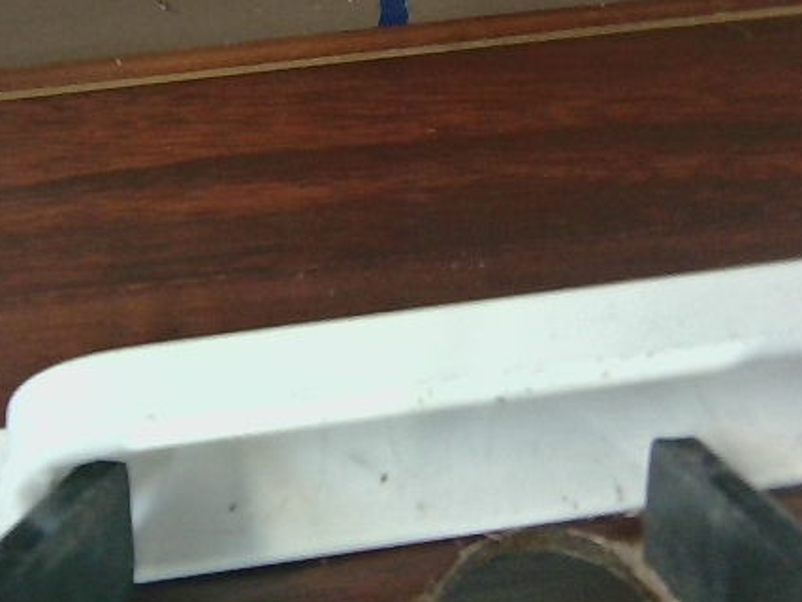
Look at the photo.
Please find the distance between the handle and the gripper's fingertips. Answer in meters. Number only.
0.015
